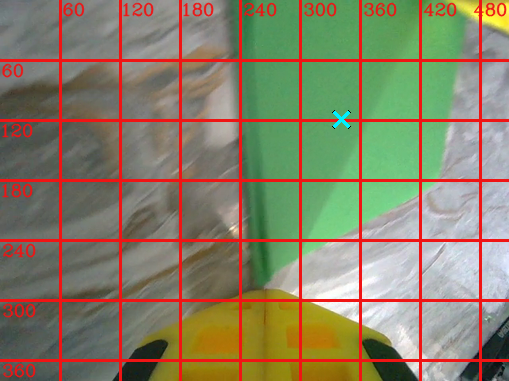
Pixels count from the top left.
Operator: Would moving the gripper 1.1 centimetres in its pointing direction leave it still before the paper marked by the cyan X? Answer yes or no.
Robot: Yes
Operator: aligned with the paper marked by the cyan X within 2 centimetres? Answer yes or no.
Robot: No
